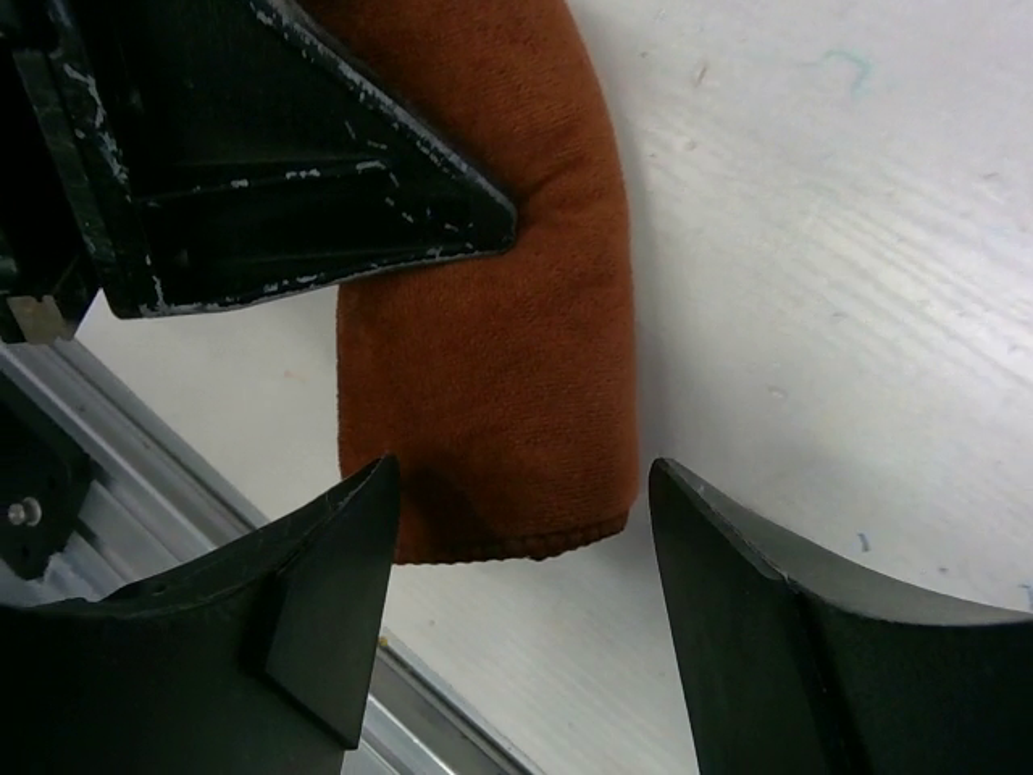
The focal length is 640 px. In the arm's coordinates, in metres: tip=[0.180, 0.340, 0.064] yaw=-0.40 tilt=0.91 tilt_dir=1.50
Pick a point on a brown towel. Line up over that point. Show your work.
Brown towel: at (486, 370)
Where the gripper would land: (530, 471)
Offset right in the picture: about -0.011 m
Offset up in the picture: about 0.024 m
Picture right, in the arm's axes = (cos(yaw), sin(yaw)) = (cos(-0.40), sin(-0.40)) = (0.921, -0.389)
Picture up, in the arm's axes = (-sin(yaw), cos(yaw)) = (0.389, 0.921)
Move = offset right * picture right + offset up * picture up = -0.011 * (0.921, -0.389) + 0.024 * (0.389, 0.921) = (-0.001, 0.026) m
Target = tip + move = (0.180, 0.340) + (-0.001, 0.026) = (0.179, 0.366) m
Length of the move = sqrt((-0.001)^2 + 0.026^2) = 0.026 m
Lined up before moving (within 0.02 m)? 0.026 >= 0.02, so no
